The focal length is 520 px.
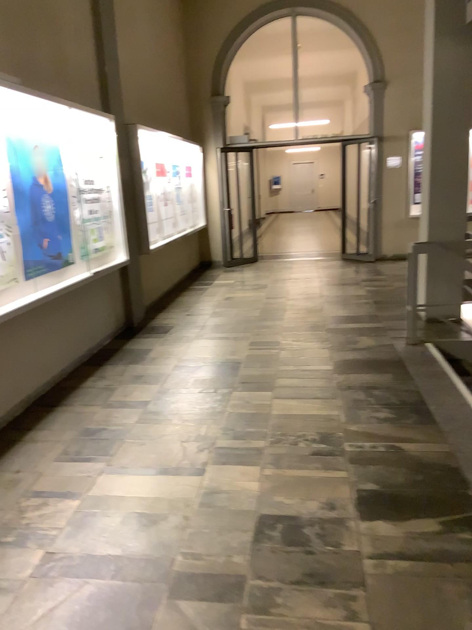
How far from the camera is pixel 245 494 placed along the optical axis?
2.57 meters

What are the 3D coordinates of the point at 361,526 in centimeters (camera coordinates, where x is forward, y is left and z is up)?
(230, -56, -96)

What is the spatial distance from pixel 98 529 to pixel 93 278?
2938 millimetres

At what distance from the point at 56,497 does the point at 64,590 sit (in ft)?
2.23

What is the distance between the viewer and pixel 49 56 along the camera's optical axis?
431cm

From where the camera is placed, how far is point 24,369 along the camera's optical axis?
12.5 feet

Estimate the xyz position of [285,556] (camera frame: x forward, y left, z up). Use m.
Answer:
(2.14, -0.21, -1.01)

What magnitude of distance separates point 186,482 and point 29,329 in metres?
1.90

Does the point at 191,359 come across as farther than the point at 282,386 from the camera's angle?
Yes

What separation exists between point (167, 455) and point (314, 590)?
1.26m

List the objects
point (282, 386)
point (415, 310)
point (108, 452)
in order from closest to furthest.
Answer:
point (108, 452) < point (282, 386) < point (415, 310)

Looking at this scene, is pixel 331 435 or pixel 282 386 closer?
pixel 331 435

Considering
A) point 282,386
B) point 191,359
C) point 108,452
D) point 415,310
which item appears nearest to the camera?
point 108,452

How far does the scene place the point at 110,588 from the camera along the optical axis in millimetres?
2010

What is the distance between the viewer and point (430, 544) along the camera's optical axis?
217cm

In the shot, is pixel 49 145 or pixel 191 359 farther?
pixel 191 359

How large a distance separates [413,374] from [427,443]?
110 centimetres

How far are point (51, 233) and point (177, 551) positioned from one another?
285cm

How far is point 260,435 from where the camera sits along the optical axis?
124 inches

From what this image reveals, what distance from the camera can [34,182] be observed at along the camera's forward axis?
12.9 ft

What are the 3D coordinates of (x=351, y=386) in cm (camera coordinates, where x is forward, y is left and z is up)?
(385, -86, -58)

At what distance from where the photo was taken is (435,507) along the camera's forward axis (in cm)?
240

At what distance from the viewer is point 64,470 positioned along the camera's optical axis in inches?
113
